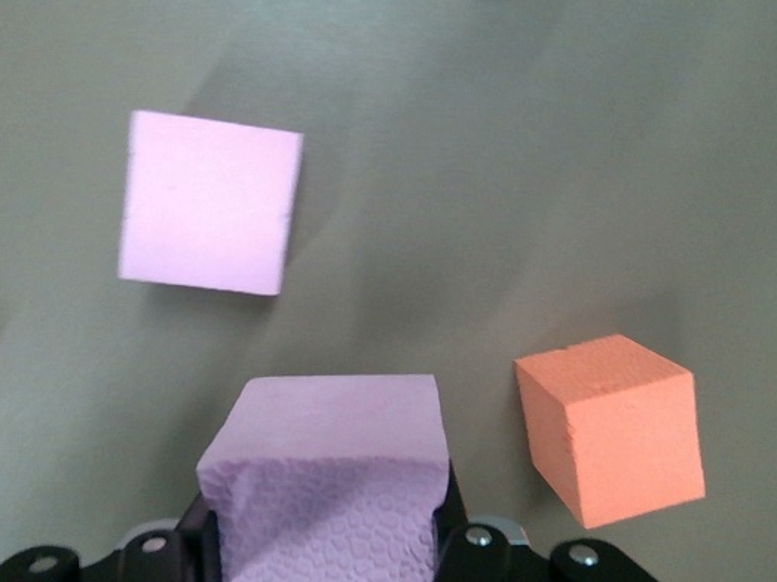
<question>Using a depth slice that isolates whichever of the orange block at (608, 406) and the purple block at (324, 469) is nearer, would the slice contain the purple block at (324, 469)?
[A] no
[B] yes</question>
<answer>B</answer>
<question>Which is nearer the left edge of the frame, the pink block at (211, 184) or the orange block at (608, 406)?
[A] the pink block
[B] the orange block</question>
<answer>A</answer>
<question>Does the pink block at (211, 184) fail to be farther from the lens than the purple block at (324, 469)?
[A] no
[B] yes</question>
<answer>A</answer>
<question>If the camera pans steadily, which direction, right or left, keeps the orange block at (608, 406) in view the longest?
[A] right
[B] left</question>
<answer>A</answer>
